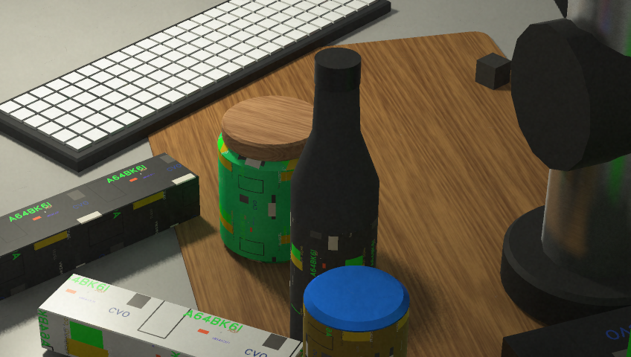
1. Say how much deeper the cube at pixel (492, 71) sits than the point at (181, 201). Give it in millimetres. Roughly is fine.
Around 201 mm deeper.
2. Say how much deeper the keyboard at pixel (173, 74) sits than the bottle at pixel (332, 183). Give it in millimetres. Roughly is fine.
Around 418 mm deeper.
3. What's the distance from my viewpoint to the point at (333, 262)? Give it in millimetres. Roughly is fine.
Maybe 958 mm.
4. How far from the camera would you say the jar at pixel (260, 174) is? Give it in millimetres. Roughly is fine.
I'd say 1065 mm.
